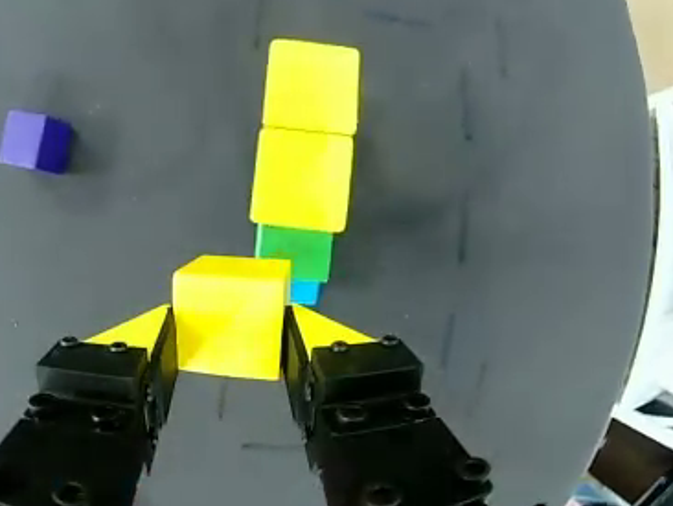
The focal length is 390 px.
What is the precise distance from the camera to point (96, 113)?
0.181 m

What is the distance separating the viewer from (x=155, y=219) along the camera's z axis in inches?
7.61

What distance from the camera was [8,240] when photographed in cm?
17.9

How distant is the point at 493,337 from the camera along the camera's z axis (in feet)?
0.766

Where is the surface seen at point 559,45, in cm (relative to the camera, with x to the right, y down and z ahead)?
(17.7, -13.6, 22.5)

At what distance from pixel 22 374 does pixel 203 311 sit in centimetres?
20.3

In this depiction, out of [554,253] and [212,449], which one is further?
[554,253]

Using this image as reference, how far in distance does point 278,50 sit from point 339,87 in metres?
0.023

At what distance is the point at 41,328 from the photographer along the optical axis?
0.618ft

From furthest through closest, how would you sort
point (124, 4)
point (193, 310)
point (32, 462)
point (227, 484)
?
point (227, 484) → point (124, 4) → point (193, 310) → point (32, 462)

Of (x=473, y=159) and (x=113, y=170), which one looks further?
(x=473, y=159)

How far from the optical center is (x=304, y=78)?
0.113m

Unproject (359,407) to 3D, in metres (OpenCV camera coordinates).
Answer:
(0.006, 0.031, 0.075)

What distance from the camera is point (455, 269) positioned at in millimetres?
223

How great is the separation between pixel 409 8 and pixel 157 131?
17.1cm

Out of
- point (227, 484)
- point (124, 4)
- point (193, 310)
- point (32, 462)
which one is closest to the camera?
point (32, 462)

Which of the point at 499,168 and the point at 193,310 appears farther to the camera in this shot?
the point at 499,168

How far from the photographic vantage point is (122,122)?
0.184 meters

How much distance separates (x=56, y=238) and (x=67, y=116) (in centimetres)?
7.4

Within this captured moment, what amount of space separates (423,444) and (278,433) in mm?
175

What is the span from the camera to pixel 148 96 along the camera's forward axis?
0.185 m

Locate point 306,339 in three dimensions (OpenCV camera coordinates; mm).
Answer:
(-6, 20, 90)

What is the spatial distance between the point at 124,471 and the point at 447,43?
251 millimetres
